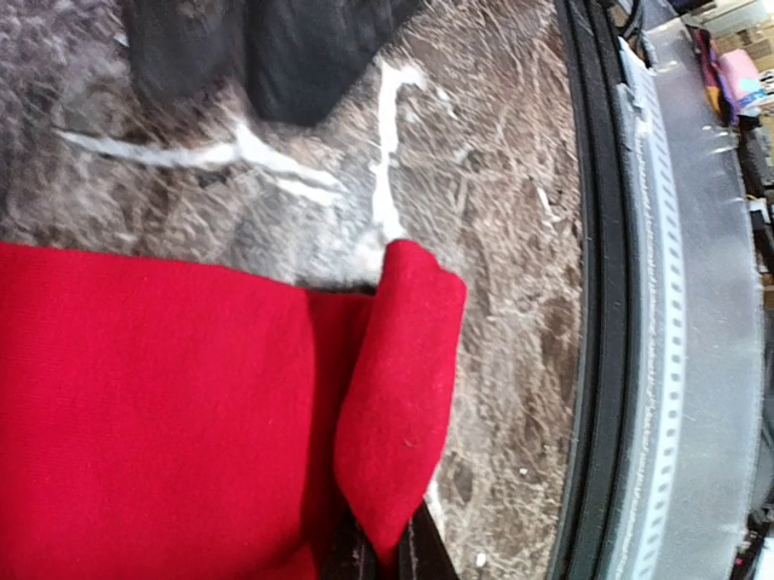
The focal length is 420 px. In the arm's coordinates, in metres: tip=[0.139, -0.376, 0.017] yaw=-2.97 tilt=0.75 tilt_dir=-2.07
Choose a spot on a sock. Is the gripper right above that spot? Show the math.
Sock: at (406, 411)
Where the gripper would land: (368, 498)
Error right in the image ≈ -0.005 m (measured in the arm's xy plane; from this camera angle, the point appears right of the landing spot)
Error up in the image ≈ 0.027 m
Image right, in the arm's axes = (cos(yaw), sin(yaw)) = (cos(-2.97), sin(-2.97)) = (-0.985, -0.171)
Image up, in the arm's axes = (-sin(yaw), cos(yaw)) = (0.171, -0.985)
Move = error right × image right + error up × image up = -0.005 × (-0.985, -0.171) + 0.027 × (0.171, -0.985) = (0.010, -0.026) m
New position = tip + move = (0.139, -0.376) + (0.010, -0.026) = (0.149, -0.402) m
Length of the move = √(0.010² + (-0.026)²) = 0.028 m
Lined up (within 0.02 m)? 0.028 ≥ 0.02, so no
